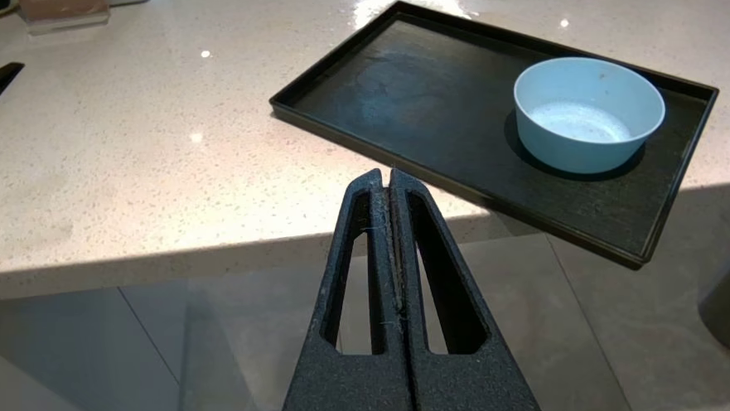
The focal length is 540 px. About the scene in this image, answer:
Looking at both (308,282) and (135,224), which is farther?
(308,282)

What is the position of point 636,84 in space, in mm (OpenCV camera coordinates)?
(237, -105, 483)

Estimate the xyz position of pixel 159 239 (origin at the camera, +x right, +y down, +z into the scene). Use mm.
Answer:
(-168, 28, 432)

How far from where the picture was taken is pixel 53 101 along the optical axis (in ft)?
1.850

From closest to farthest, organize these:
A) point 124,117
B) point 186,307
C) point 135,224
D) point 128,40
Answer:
point 135,224
point 124,117
point 128,40
point 186,307

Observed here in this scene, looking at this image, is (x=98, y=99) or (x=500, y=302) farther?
(x=500, y=302)

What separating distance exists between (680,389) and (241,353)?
980 mm

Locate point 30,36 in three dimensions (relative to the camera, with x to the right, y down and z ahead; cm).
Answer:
(-42.1, -21.2, 65.9)

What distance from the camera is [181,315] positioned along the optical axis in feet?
3.766

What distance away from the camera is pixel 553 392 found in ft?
3.903

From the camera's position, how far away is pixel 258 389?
1177 millimetres

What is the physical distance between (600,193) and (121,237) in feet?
1.304

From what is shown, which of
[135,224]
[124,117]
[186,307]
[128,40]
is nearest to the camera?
[135,224]

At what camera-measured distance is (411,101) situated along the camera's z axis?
54.6 cm

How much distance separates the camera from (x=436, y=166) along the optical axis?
1.574 ft

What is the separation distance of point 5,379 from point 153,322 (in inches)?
18.60

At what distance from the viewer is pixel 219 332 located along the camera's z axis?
1.267 meters

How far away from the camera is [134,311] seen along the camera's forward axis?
891mm

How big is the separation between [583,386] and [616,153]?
0.917 metres

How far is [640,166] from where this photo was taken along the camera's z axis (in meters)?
0.481

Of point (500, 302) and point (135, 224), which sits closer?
point (135, 224)

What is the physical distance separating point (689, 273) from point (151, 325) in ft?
4.254

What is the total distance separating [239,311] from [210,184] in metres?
0.898
